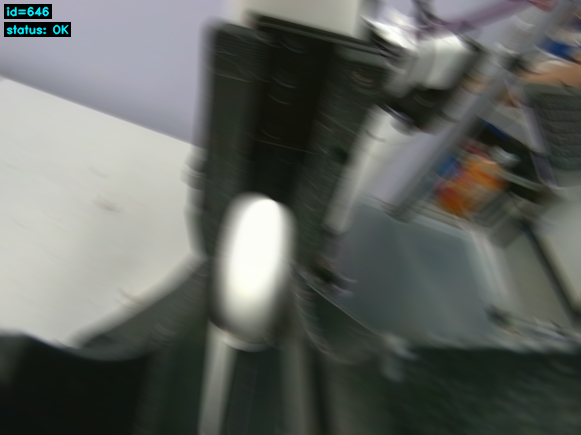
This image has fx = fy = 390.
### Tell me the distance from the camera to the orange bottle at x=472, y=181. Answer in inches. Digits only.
41.8

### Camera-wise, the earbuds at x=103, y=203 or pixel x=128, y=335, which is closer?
pixel x=128, y=335

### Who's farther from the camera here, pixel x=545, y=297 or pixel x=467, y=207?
pixel x=545, y=297

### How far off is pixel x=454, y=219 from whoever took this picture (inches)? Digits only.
42.0

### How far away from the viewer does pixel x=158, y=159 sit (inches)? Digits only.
31.6

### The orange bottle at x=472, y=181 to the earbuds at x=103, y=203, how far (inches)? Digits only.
35.3

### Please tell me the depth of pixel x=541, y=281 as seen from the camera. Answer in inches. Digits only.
95.1

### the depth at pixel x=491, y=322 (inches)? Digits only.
33.6

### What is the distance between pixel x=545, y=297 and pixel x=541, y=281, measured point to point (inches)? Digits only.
4.9

